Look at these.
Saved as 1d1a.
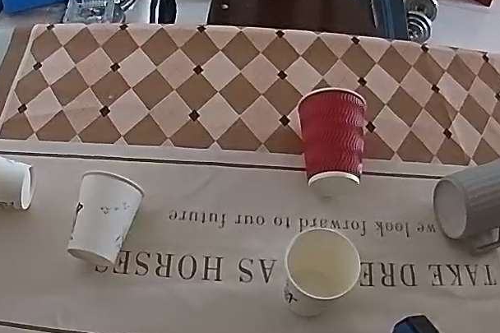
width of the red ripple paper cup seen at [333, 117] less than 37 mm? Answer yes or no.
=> no
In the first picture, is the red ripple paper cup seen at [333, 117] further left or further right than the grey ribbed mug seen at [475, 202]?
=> left
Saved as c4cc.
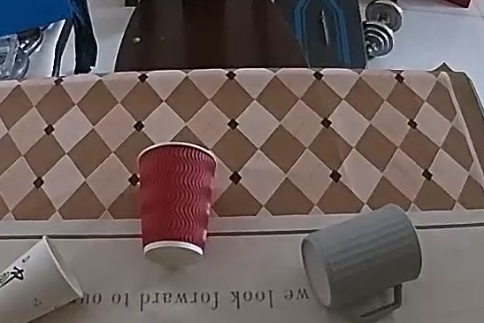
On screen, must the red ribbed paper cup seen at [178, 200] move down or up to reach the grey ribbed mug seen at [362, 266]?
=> down
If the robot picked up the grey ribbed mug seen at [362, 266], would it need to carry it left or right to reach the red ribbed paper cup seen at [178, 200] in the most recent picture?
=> left
